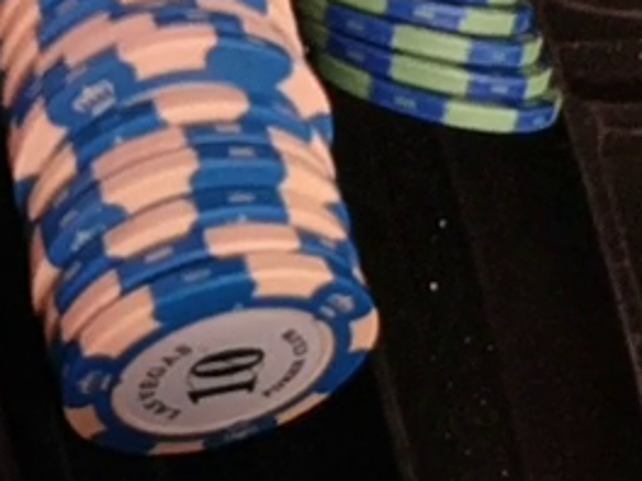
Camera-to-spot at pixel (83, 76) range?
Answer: 8.7 cm
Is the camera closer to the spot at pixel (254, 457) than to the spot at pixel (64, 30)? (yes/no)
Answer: no
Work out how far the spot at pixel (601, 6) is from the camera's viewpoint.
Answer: 14.7 cm
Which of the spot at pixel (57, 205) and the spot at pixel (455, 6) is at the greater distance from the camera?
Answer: the spot at pixel (455, 6)
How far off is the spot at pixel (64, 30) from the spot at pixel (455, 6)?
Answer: 5.3 cm
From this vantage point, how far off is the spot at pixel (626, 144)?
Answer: 15.2 cm
